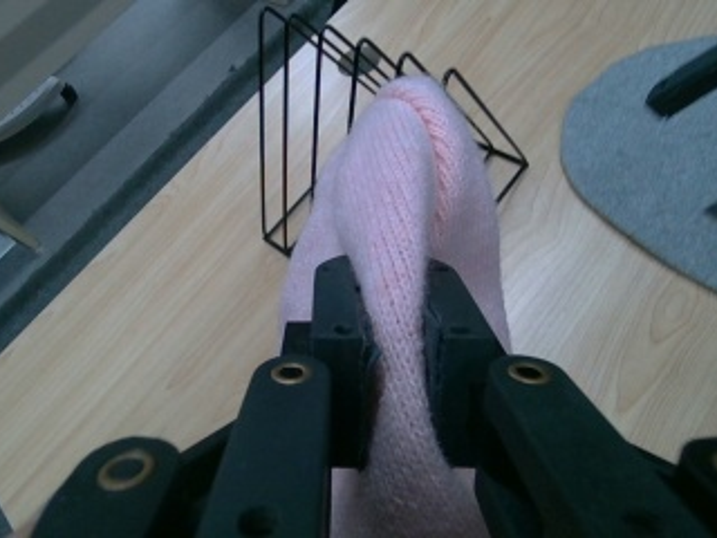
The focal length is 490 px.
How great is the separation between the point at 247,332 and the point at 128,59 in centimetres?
169.9

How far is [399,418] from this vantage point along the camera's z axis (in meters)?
0.084

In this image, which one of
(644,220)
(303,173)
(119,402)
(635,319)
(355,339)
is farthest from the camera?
(303,173)

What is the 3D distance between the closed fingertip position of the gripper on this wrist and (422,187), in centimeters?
2.7

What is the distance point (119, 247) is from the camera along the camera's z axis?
493 mm

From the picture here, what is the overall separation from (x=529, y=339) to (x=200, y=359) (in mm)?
267

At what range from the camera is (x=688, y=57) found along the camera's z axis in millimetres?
448

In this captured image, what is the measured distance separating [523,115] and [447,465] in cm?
43.8

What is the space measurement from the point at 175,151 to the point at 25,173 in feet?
1.867

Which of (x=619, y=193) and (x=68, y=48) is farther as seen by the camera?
(x=68, y=48)

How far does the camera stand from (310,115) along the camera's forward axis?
0.524 metres

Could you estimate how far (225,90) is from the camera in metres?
1.500

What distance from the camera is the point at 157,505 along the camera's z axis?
0.163ft

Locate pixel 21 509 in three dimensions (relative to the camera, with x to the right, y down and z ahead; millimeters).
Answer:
(-277, 198, 380)

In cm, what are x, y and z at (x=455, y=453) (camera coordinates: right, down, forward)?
(1.6, 3.1, 8.3)

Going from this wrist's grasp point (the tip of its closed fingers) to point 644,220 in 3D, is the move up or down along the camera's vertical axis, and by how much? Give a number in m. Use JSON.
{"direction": "up", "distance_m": 0.043}

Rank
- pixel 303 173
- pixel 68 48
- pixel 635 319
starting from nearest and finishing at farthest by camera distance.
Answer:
pixel 635 319
pixel 303 173
pixel 68 48

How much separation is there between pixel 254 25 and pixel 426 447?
1818 millimetres

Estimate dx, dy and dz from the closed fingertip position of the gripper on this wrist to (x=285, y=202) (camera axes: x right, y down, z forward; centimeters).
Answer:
(-7.3, -6.9, 34.1)

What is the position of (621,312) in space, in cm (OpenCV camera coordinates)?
(18.8, 3.1, 35.7)

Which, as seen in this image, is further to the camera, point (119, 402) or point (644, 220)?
point (119, 402)

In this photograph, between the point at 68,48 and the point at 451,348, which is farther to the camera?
the point at 68,48

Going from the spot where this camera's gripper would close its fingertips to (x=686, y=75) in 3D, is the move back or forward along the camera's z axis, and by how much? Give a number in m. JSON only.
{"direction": "forward", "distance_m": 0.137}

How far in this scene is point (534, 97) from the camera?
468 millimetres

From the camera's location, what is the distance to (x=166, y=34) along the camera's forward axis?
1.728 m

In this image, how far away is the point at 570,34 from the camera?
497 mm

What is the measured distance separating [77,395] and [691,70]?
49.8 cm
